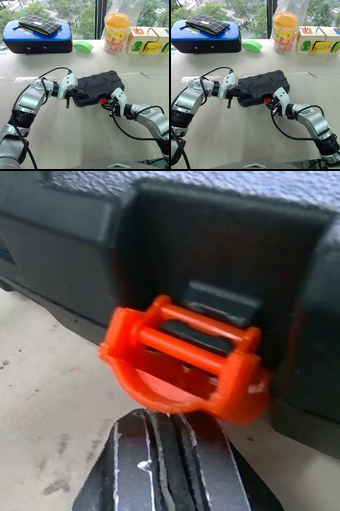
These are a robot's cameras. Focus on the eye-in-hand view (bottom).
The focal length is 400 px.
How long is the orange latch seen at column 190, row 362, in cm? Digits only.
3.3
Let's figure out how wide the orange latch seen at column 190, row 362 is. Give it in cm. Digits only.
1.8
